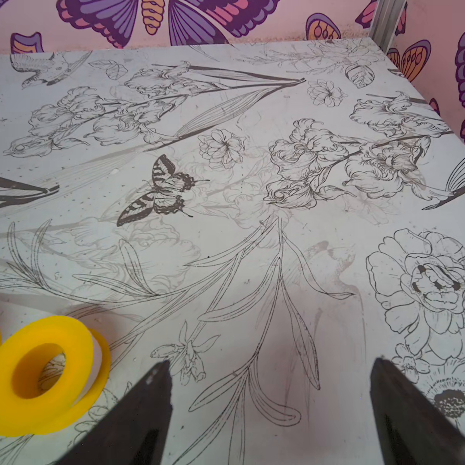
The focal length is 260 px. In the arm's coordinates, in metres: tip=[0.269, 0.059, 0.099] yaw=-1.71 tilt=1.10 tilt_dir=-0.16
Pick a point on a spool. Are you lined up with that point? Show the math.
Spool: at (18, 410)
Going straight down, the gripper lands at: (268, 403)
Offset right in the image ≈ -0.135 m
Offset up in the image ≈ -0.007 m
Image right, in the arm's axes = (cos(yaw), sin(yaw)) = (cos(-1.71), sin(-1.71)) = (-0.139, -0.990)
Image up, in the arm's axes = (-sin(yaw), cos(yaw)) = (0.990, -0.139)
Move = offset right × image right + offset up × image up = -0.135 × (-0.139, -0.990) + (-0.007) × (0.990, -0.139) = (0.012, 0.135) m
Target = tip + move = (0.269, 0.059) + (0.012, 0.135) = (0.281, 0.194) m
Distance to move = √(0.012² + 0.135²) = 0.136 m
Lined up (within 0.02 m)? 0.136 ≥ 0.02, so no
